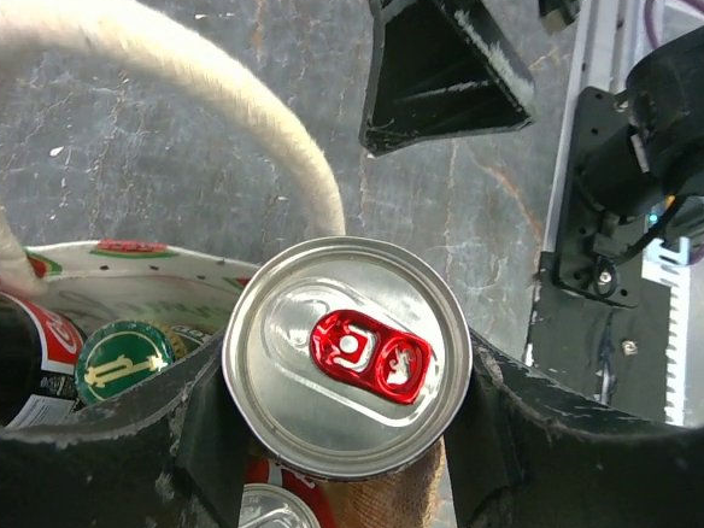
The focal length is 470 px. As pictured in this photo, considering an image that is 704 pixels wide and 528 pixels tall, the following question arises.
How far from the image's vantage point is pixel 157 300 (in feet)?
0.689

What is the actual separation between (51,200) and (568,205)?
384mm

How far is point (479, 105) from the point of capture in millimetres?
168

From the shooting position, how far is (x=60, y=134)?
334 millimetres

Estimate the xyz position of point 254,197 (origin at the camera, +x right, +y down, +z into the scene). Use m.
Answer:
(-0.071, -0.049, 0.344)

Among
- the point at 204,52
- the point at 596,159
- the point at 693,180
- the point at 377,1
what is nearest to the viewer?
the point at 204,52

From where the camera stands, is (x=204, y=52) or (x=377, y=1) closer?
(x=204, y=52)

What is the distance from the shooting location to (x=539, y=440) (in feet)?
0.211

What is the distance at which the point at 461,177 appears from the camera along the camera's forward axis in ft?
1.243

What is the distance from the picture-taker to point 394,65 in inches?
6.46

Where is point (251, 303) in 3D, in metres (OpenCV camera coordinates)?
(-0.022, 0.008, 0.101)

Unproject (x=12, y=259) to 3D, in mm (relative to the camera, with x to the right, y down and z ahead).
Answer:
(-115, -1, 159)

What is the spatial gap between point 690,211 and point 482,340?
1.243ft

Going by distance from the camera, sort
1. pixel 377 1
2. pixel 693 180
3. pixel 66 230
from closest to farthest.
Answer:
pixel 377 1 → pixel 693 180 → pixel 66 230

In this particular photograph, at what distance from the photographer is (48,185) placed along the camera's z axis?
0.321 metres

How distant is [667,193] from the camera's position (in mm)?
312

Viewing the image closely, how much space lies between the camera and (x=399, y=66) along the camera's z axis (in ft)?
0.540

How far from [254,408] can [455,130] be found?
135 mm

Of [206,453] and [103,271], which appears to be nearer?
[206,453]

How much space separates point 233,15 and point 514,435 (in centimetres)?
41.6

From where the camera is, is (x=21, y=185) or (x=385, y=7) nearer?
(x=385, y=7)

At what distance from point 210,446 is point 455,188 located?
319 millimetres

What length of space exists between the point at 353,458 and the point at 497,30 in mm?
133
